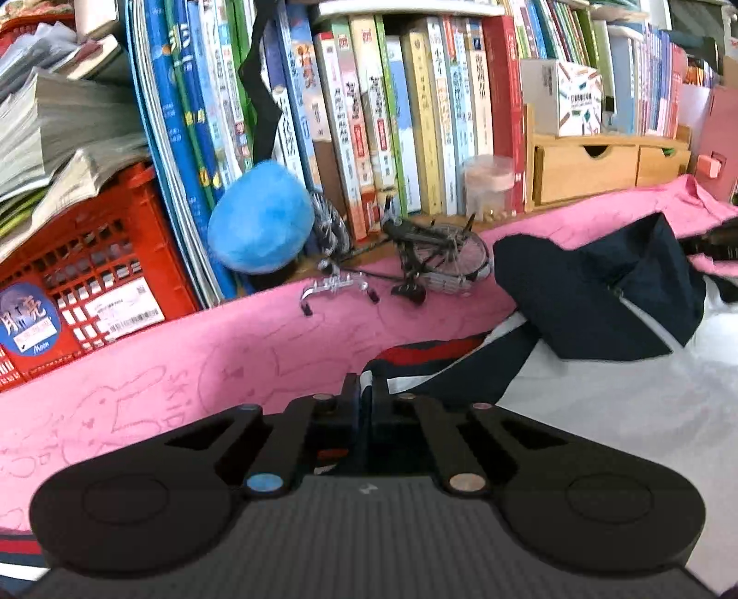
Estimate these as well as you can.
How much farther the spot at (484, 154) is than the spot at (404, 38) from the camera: 0.074 m.
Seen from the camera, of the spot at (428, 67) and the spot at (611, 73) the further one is the spot at (611, 73).
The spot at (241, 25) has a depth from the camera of 0.189 m.
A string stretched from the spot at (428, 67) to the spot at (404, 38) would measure 0.039 m.
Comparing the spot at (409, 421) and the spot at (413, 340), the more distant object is the spot at (413, 340).
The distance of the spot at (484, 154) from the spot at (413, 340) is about 0.244 m.
